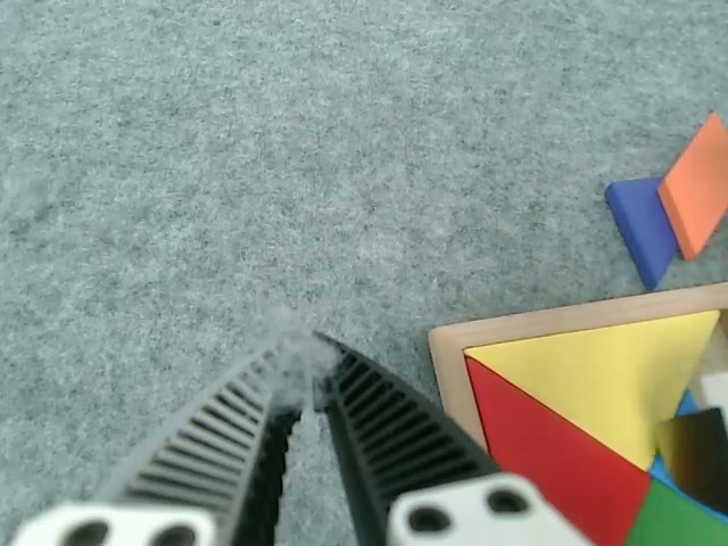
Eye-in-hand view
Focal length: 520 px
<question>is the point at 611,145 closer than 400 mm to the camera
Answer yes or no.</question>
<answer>Yes.</answer>
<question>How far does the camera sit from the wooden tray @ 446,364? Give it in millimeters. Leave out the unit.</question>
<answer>172</answer>
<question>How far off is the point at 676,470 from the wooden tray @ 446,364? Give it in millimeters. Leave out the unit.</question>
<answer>74</answer>
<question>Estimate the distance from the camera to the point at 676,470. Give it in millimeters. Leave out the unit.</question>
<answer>155</answer>
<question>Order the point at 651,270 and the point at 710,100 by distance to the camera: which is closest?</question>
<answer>point at 651,270</answer>
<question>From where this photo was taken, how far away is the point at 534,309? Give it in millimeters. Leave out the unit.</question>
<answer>189</answer>
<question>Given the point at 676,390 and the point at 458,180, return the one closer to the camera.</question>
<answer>point at 676,390</answer>
